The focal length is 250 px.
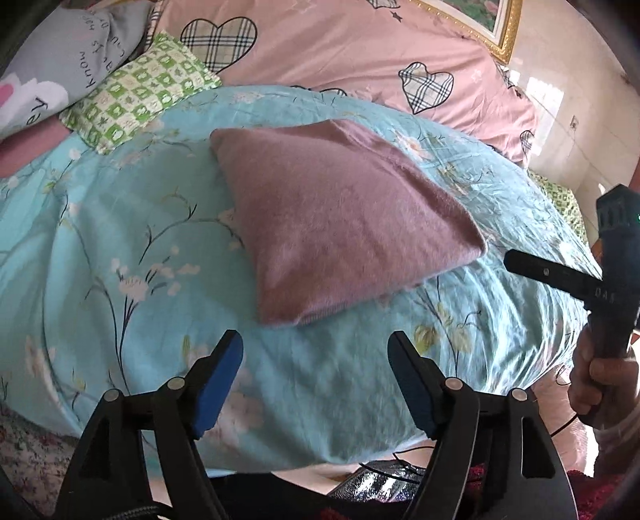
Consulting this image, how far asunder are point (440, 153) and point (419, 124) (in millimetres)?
131

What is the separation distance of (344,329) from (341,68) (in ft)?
2.140

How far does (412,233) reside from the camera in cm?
20.2

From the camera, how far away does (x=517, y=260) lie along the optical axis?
14.9cm

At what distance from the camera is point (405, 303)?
197 millimetres

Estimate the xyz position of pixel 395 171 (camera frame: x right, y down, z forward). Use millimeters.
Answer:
(92, -112, 256)

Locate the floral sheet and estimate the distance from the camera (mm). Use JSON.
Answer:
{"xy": [120, 225], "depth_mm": 188}

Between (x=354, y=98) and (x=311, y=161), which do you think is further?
(x=354, y=98)

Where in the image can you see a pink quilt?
(340, 48)

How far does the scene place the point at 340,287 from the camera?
156mm

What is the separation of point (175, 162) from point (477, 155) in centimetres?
73.7

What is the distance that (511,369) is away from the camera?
192 mm

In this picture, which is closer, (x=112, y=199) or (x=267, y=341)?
(x=267, y=341)

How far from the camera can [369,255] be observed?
17.3 cm

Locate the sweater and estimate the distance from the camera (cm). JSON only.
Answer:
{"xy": [344, 225], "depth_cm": 17.8}

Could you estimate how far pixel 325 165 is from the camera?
21.3 cm

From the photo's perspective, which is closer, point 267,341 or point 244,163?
point 267,341

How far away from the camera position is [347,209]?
0.603 ft

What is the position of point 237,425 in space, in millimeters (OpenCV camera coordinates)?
(-52, 105, 136)

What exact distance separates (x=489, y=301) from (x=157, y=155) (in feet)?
1.588
